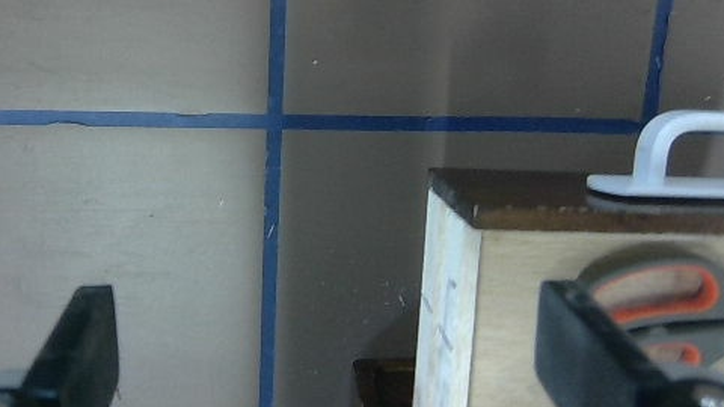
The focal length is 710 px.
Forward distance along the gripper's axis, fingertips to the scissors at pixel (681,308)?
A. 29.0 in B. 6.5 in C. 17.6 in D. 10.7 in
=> B
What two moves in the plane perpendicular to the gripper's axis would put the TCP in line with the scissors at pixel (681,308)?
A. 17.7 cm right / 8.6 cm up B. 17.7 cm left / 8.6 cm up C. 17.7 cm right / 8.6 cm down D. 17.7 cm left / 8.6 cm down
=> C
